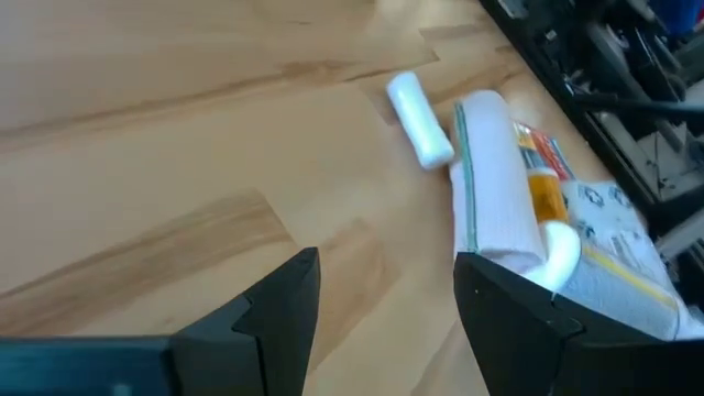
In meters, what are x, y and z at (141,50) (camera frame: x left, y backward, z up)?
(0.113, -0.187, 0.081)

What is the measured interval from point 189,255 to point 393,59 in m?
0.27

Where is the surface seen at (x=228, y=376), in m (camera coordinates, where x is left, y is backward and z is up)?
(0.016, -0.045, -0.022)

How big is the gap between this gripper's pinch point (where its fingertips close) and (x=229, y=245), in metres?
0.09

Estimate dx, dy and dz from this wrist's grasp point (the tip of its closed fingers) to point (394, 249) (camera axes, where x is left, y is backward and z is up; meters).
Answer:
(-0.015, -0.114, -0.010)

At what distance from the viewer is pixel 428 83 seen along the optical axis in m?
0.36

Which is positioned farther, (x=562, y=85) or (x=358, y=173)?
(x=562, y=85)

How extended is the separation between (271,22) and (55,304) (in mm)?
219

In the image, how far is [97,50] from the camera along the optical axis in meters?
0.17

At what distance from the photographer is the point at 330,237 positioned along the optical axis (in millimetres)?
199

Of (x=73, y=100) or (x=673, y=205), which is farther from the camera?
(x=673, y=205)

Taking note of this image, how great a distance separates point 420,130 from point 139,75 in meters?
0.19

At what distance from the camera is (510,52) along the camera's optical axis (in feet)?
1.85

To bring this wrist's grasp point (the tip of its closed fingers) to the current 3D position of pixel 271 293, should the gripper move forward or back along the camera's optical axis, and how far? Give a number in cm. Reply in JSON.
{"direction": "back", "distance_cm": 3.6}

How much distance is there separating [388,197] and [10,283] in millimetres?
187

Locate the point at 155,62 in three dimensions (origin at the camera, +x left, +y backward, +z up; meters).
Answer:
(0.107, -0.189, 0.076)

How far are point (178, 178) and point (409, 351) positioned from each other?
151 millimetres

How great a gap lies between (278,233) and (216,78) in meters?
0.10

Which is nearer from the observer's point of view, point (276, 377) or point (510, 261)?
point (276, 377)

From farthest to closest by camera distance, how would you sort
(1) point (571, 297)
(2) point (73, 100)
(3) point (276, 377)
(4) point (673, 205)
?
(4) point (673, 205)
(1) point (571, 297)
(2) point (73, 100)
(3) point (276, 377)

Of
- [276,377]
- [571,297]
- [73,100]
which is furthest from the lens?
[571,297]

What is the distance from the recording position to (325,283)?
18.5 cm

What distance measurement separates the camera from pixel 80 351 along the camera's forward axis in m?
0.03

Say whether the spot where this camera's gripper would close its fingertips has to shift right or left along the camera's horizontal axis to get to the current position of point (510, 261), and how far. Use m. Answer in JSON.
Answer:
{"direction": "right", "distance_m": 0.091}

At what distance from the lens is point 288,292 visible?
0.07m

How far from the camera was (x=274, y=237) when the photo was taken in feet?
0.59

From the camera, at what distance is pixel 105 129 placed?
15.9cm
